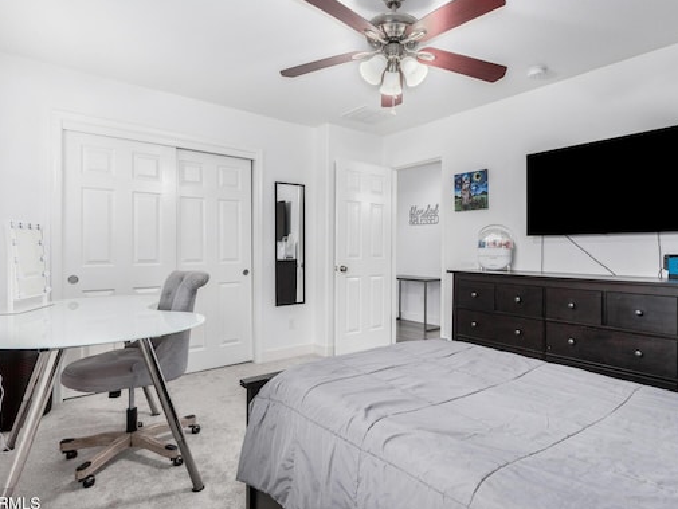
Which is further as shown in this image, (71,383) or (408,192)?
(408,192)

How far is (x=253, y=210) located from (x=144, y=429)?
2.29 metres

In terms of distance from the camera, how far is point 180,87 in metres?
3.67

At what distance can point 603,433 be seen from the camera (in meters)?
1.09

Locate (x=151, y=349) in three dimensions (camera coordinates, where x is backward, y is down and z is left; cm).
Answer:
(-216, 46, 90)

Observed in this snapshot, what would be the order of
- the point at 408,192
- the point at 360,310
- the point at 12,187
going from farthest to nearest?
1. the point at 408,192
2. the point at 360,310
3. the point at 12,187

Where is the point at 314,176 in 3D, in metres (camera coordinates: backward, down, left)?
(-4.70, -0.86, 0.25)

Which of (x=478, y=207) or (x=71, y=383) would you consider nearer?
(x=71, y=383)

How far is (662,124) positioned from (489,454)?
2808 mm

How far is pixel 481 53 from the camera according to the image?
9.04 ft

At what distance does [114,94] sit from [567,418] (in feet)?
12.6

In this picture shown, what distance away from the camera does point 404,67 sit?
213 centimetres

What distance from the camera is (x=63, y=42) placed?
115 inches

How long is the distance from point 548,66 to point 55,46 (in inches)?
134

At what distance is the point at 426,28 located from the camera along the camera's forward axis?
6.08 feet

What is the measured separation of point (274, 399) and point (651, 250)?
2.68 meters

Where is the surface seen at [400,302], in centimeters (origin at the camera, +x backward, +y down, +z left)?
(-682, 77, -101)

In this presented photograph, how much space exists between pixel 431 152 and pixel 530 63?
1559 mm

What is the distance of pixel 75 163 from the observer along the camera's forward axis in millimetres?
3474

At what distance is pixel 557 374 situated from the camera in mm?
1579

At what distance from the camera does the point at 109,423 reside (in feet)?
9.85

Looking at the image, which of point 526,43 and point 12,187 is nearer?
point 526,43

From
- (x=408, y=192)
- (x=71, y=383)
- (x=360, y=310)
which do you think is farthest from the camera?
(x=408, y=192)
